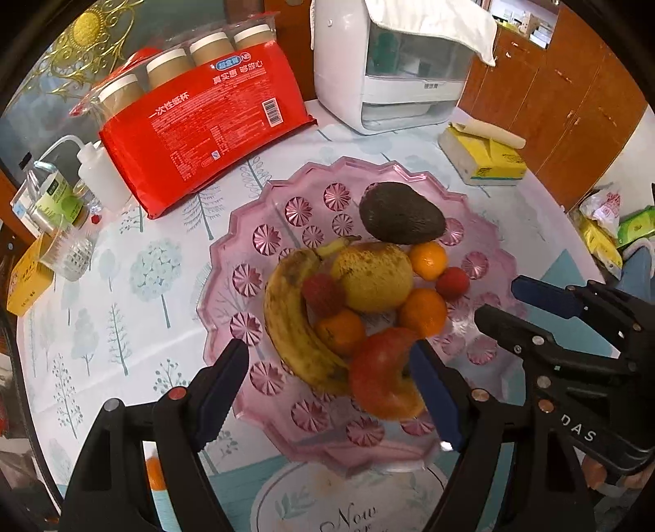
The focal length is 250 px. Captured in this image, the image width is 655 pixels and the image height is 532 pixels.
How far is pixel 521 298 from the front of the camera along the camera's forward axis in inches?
5.64

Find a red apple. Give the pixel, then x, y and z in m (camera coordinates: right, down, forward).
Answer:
(380, 374), at (0.033, 0.059, 0.141)

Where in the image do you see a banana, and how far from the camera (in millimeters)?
(288, 323), 185 millimeters

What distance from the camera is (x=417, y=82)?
0.27 m

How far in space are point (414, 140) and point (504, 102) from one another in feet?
5.32

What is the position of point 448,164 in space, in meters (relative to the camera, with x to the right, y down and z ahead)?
(0.198, -0.182, 0.343)

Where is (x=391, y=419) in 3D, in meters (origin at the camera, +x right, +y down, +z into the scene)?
(0.043, 0.093, 0.142)

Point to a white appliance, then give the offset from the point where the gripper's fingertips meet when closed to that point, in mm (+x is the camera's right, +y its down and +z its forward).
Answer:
(393, 77), offset (92, -307, 125)

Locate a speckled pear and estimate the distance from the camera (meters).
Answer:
(372, 276), 0.192 meters

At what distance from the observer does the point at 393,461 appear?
130 millimetres

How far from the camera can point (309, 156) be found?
13.30 inches

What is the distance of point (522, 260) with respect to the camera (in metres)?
0.27

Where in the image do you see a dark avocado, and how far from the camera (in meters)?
(401,213), 0.198 meters

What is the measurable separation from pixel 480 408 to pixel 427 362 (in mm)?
33

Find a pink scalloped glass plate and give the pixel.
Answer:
(262, 213)

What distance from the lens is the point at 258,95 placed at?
265 mm

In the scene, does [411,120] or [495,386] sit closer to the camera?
[495,386]

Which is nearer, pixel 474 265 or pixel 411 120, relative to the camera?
pixel 474 265

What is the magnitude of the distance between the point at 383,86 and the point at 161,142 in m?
0.29

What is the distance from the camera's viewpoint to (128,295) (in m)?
0.24

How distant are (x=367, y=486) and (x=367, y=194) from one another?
27.4 cm

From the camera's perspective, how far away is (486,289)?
20.6cm

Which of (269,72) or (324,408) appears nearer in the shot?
(324,408)
